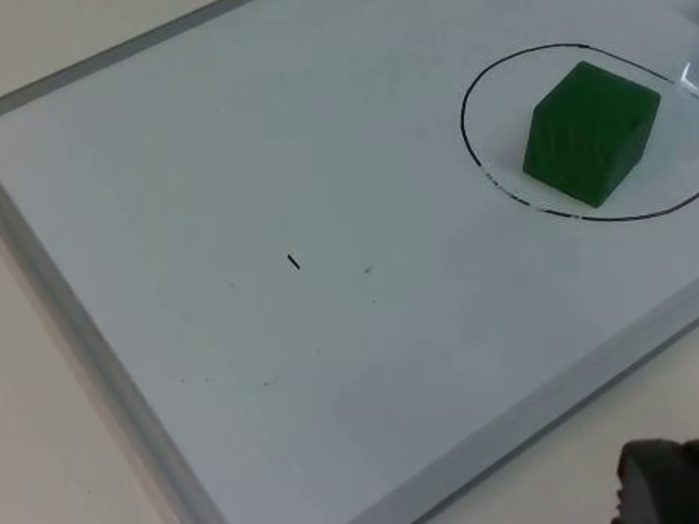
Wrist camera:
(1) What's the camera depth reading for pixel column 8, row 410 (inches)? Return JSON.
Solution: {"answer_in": 17.7}
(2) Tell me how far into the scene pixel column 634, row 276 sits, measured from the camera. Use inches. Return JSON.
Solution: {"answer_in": 19.2}
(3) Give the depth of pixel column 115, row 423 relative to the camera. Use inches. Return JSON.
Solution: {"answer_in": 17.4}
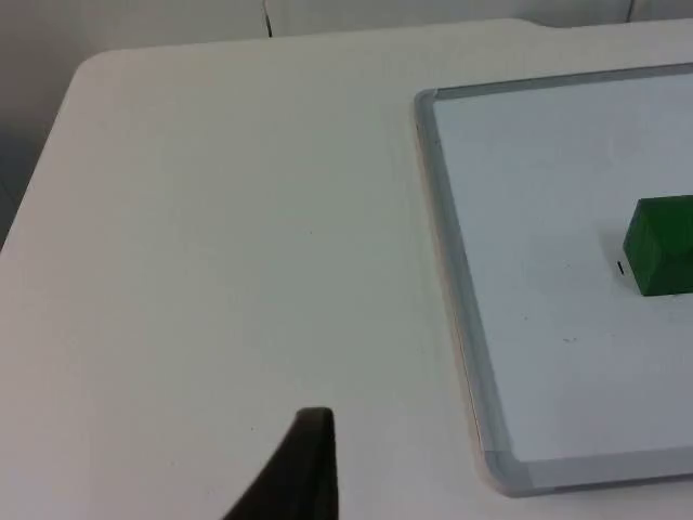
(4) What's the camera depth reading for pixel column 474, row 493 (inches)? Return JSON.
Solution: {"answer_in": 15.1}
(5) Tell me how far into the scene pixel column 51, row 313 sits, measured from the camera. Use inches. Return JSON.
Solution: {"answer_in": 19.2}
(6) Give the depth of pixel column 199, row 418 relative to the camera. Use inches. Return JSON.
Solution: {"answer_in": 16.7}
